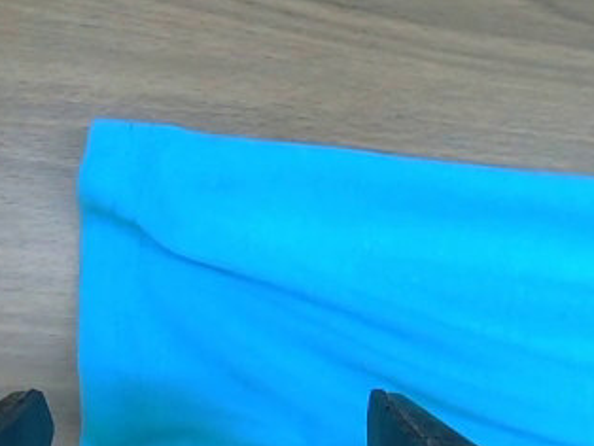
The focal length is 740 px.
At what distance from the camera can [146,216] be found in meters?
0.220

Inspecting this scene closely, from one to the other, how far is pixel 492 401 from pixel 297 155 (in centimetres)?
9.7

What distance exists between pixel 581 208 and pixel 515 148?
2.8 centimetres

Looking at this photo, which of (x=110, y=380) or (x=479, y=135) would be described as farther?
(x=479, y=135)

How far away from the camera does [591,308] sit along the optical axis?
23.7 cm

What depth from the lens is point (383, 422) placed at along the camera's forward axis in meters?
0.137

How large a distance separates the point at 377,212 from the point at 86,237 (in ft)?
0.289

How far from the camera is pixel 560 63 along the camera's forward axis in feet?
0.808

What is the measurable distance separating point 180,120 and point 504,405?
0.133 metres

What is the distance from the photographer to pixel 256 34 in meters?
0.233

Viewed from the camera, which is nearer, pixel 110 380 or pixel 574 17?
pixel 110 380

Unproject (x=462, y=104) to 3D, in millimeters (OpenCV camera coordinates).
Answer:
(51, -36, 240)

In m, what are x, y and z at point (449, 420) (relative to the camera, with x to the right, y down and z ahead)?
(0.047, 0.061, 0.229)

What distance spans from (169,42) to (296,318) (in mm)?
91

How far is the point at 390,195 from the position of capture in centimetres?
23.2

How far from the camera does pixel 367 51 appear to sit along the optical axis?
0.237 metres

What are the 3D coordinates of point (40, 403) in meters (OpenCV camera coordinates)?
(-0.051, 0.036, 0.141)

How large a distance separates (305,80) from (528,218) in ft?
0.266

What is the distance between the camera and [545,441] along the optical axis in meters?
0.231

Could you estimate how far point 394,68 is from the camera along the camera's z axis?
238 mm

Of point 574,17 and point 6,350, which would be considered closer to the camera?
point 6,350
